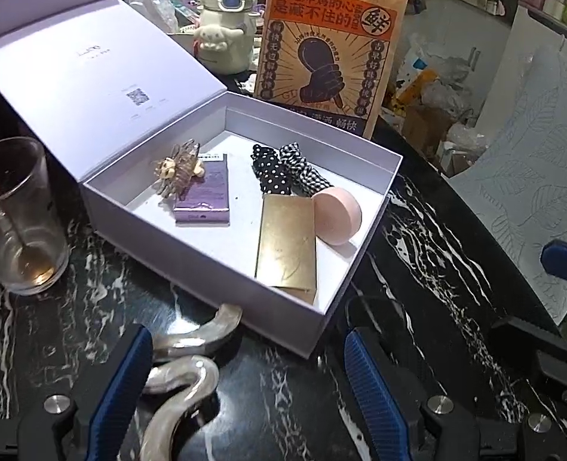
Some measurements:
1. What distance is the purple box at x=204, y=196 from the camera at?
Roughly 33.8 cm.
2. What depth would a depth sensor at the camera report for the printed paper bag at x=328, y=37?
Roughly 36.6 cm.
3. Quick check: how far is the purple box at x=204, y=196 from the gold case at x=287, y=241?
Roughly 10.4 cm.
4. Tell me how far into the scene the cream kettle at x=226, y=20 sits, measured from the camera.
Roughly 50.2 cm.
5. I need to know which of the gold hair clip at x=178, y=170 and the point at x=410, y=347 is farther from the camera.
The gold hair clip at x=178, y=170.
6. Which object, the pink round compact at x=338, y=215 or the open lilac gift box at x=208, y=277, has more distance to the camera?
The pink round compact.
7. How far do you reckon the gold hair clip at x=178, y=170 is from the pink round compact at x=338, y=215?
Roughly 15.1 cm.
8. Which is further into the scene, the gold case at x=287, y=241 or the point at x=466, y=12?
The point at x=466, y=12.
